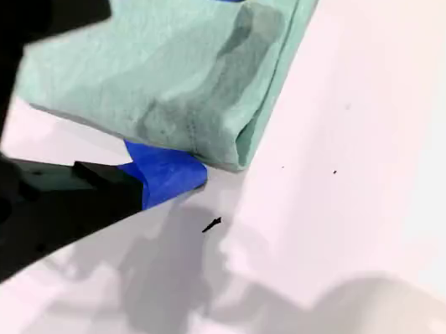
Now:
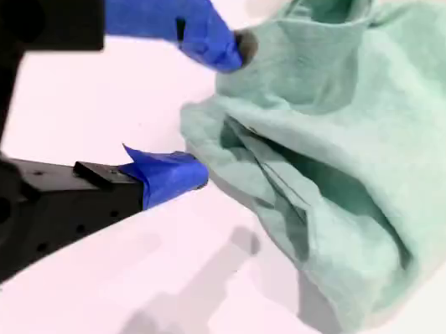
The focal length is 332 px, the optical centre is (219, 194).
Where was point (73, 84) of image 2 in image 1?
out of view
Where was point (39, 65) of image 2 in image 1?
out of view
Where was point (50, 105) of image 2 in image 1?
out of view
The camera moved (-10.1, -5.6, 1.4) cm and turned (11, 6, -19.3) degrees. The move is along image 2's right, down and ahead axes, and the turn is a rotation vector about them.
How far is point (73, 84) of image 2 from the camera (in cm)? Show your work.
In image 1: out of view, so can't triangulate
Depth ≈ 24.3 cm
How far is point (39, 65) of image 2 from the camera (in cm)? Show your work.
In image 1: out of view, so can't triangulate
Depth ≈ 27.6 cm
